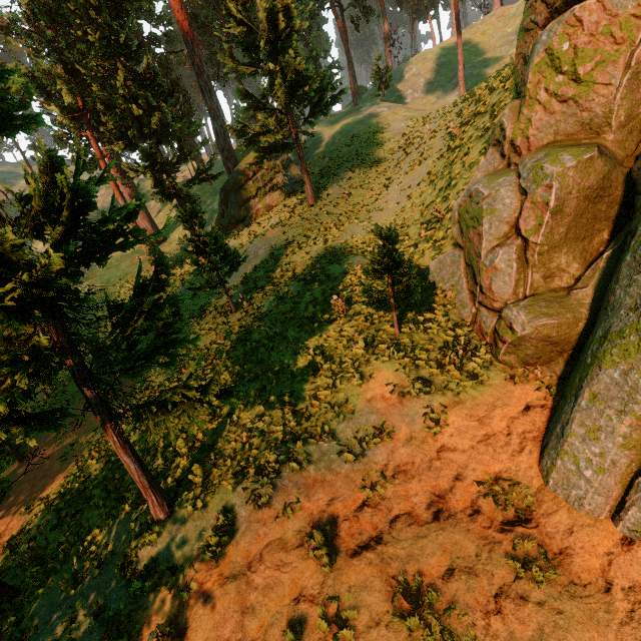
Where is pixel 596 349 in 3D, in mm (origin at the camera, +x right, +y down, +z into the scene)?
(5445, 563, 6324)

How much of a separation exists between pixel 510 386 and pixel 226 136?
3407 cm

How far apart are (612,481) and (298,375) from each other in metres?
8.05

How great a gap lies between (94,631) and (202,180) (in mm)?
30736

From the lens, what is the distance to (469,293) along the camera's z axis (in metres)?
11.1

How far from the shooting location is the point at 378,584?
238 inches

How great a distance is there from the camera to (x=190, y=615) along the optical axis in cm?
698

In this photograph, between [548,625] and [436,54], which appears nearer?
[548,625]

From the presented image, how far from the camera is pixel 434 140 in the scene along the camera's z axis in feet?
71.9

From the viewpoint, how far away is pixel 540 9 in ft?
30.2

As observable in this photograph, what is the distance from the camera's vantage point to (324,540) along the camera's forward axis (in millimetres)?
6809

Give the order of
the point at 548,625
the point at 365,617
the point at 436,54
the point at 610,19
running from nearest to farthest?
the point at 548,625, the point at 365,617, the point at 610,19, the point at 436,54

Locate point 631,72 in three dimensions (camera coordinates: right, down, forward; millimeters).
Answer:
(7459, -5946, 7688)

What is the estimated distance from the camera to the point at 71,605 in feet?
27.9

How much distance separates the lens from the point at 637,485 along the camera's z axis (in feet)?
18.0

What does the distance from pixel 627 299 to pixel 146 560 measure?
12.3 m

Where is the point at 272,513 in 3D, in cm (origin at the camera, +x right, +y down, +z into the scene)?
(-118, 480, 798)

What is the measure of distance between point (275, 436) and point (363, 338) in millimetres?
4300

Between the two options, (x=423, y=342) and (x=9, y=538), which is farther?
(x=9, y=538)

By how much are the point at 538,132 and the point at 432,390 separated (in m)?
8.09

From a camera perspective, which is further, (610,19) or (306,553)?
(610,19)

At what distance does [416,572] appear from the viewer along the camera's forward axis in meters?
6.04

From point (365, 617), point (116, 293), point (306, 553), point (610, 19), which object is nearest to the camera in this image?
point (365, 617)
